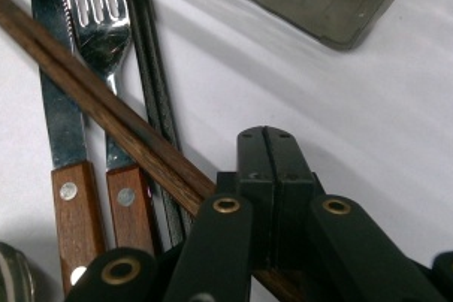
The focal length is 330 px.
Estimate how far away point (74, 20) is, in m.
0.13
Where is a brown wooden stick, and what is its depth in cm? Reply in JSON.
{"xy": [171, 169], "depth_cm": 11.0}
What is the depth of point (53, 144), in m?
0.12
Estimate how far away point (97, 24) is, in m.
0.13
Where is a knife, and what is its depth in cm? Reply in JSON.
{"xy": [79, 222], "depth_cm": 10.4}
